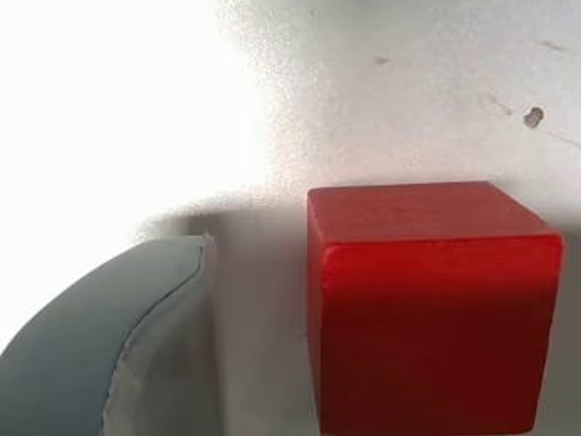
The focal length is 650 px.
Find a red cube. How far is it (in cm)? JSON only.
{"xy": [434, 278], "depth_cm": 11.3}
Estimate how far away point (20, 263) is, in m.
0.158
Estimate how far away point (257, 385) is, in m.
0.167
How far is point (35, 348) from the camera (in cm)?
9.4
